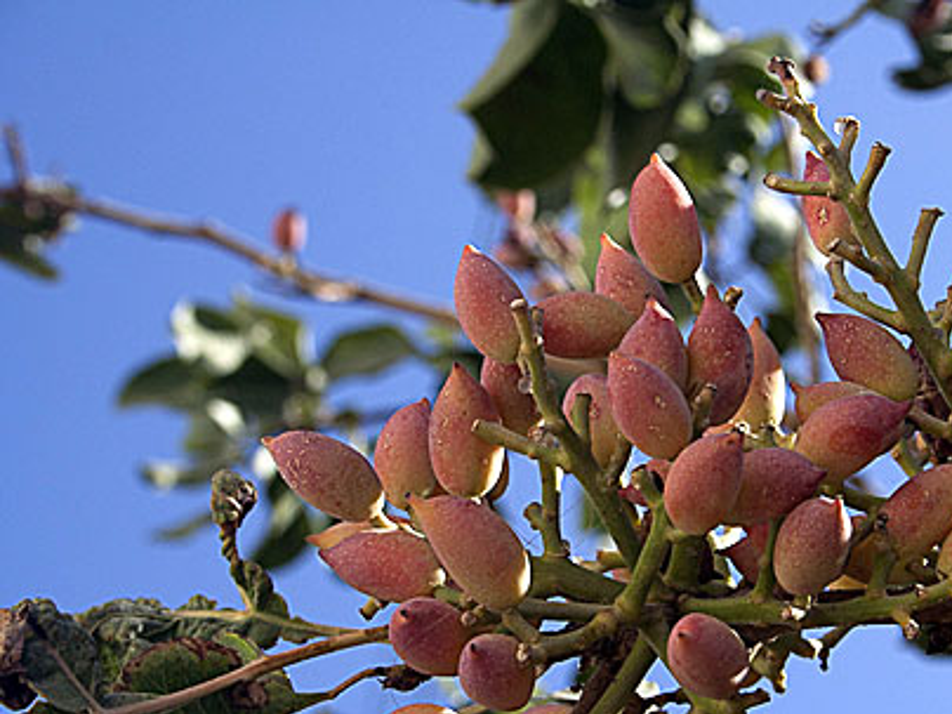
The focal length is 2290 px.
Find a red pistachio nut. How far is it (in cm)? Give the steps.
Position in the image: (719, 357)
Endpoints: (710, 286), (724, 420)
Span in pixels = √((724 − 710)² + (420 − 286)²) = 135 px
Physical span ≈ 2.3 cm
Depth = focal length × physical span ÷ span in pixels = 2290 × 2.3 ÷ 135 = 39.0 cm
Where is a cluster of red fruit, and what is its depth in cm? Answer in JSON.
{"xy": [698, 498], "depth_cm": 36.0}
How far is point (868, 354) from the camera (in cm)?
39.1
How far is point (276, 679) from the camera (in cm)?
42.1
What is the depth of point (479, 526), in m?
0.37
